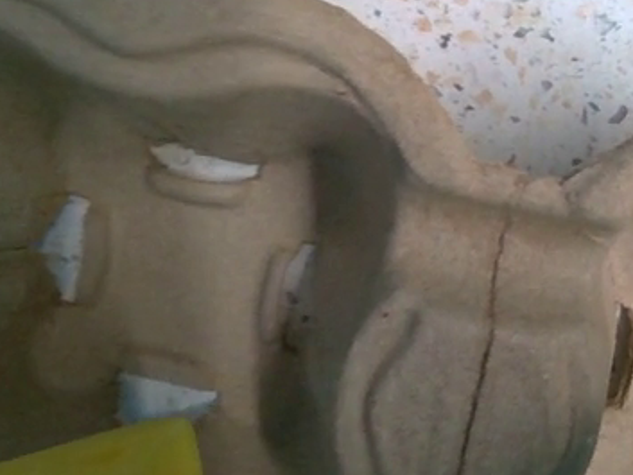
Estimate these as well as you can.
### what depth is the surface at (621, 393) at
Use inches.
5.2 inches

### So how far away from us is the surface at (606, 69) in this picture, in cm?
12.4 centimetres

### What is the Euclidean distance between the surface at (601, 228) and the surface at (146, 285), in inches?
3.6 inches

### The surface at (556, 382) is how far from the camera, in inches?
3.7 inches

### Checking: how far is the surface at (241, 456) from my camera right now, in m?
0.138 metres

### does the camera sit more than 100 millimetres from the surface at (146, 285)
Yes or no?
yes

